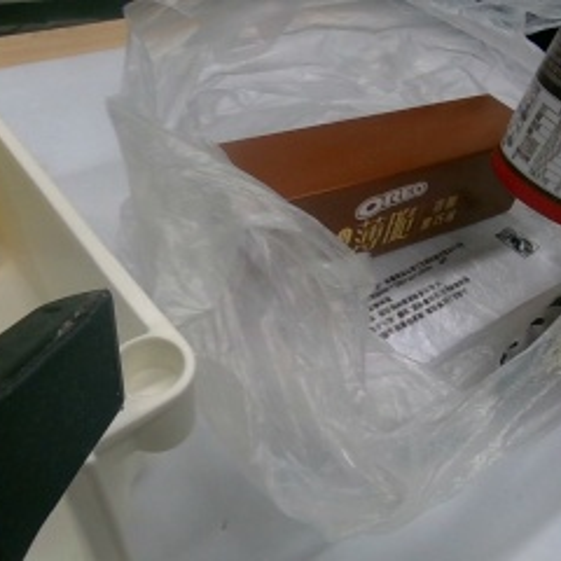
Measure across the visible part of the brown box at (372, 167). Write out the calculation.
Actual size: about 6.7 cm
Endpoints: (363, 117), (387, 248)
Size in pixels = sqrt((387 - 363)^2 + (248 - 117)^2) = 133 px
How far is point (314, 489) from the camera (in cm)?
13.4
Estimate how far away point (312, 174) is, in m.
0.217
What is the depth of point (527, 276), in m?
0.274
